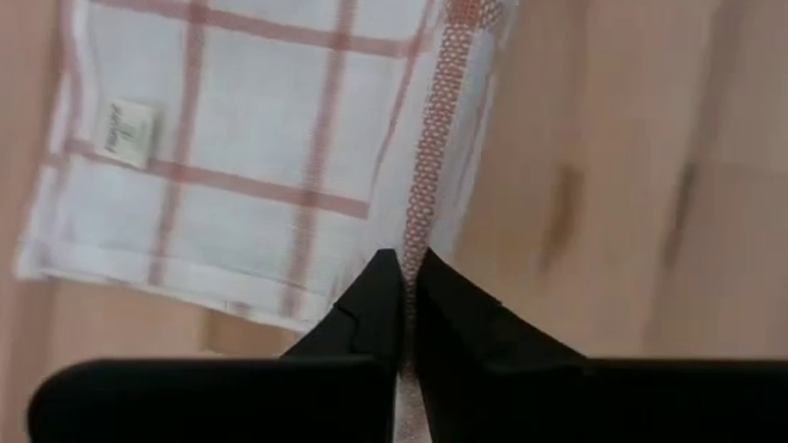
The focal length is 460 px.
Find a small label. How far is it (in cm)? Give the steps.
Position in the image: (124, 140)
Opposite edges: (119, 160), (131, 102)
Size in pixels = sqrt((131 - 119)**2 + (160 - 102)**2) = 59 px
True size ~ 2.6 cm
Distance from the camera = focal length * true size / size in pixels = 460 * 2.6 / 59 = 20.3 cm
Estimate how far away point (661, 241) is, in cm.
18.0
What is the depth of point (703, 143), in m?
0.177
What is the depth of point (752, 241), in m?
0.177
